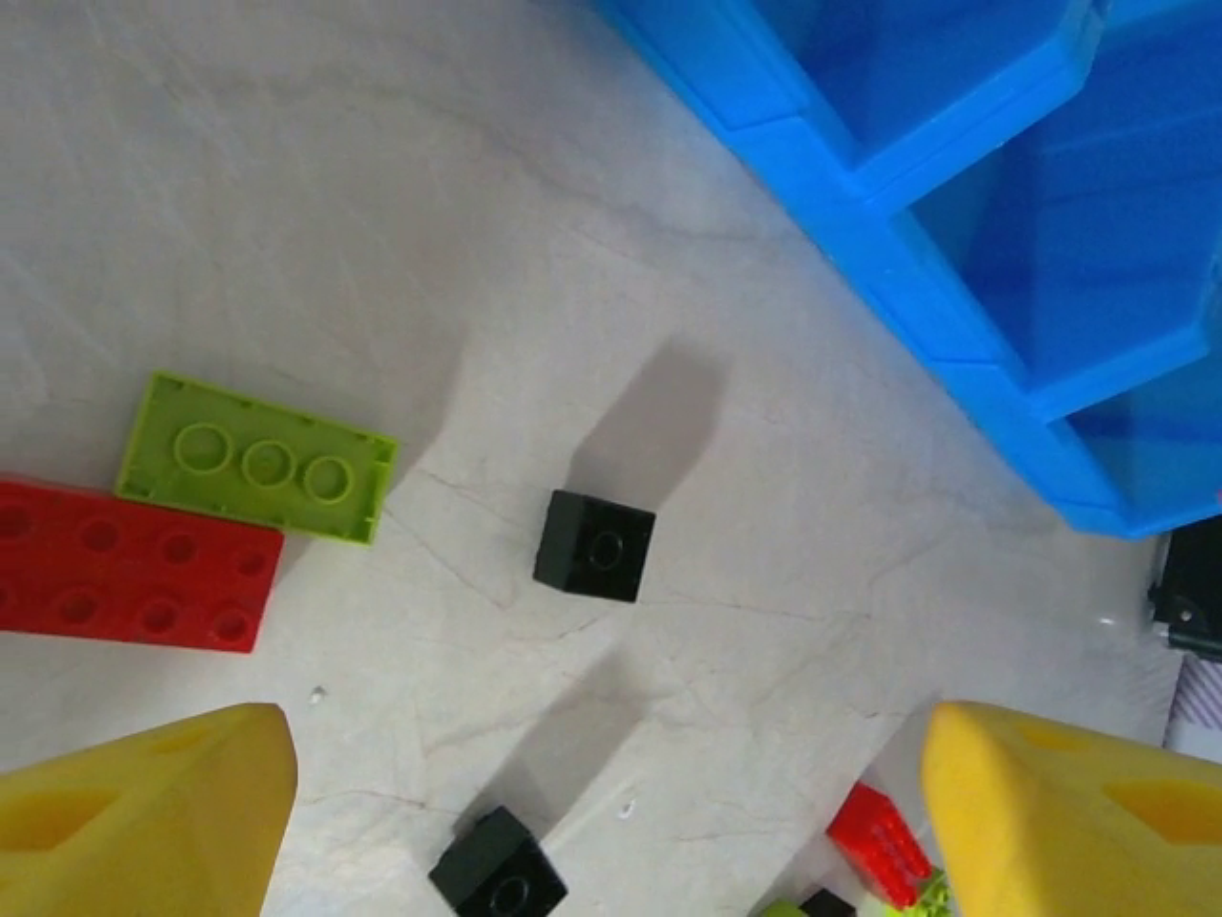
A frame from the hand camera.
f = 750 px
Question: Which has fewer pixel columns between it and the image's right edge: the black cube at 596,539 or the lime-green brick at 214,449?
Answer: The black cube.

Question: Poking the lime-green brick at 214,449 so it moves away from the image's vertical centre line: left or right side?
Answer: Right.

